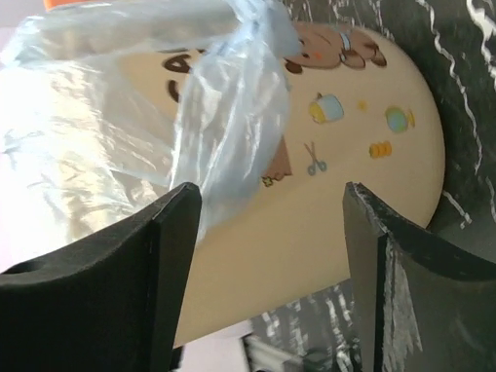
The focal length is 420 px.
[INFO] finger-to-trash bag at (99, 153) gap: 86 mm
